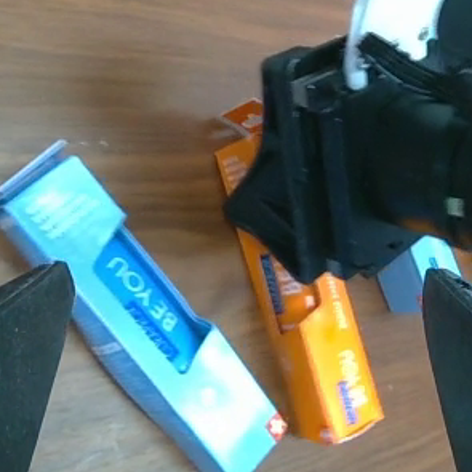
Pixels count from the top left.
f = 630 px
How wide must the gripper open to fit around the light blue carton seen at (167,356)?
45 mm

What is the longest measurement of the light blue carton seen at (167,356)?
166 mm

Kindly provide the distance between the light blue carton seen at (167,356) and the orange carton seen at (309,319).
76 mm

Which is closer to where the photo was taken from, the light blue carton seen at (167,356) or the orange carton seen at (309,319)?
the light blue carton

